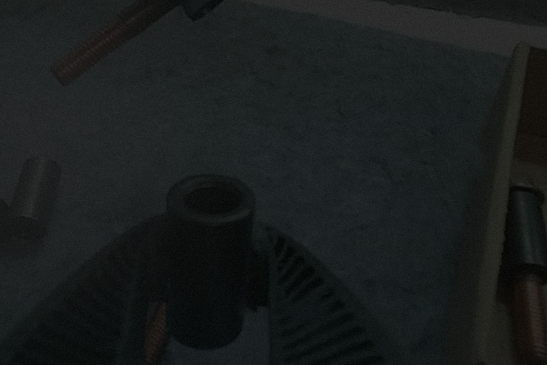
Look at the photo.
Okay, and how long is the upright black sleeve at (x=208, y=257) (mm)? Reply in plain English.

I'd put the upright black sleeve at (x=208, y=257) at 40 millimetres.

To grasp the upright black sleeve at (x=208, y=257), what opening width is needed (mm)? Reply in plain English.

Probably around 18 millimetres.

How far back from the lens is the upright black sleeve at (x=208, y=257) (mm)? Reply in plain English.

112 millimetres or so.

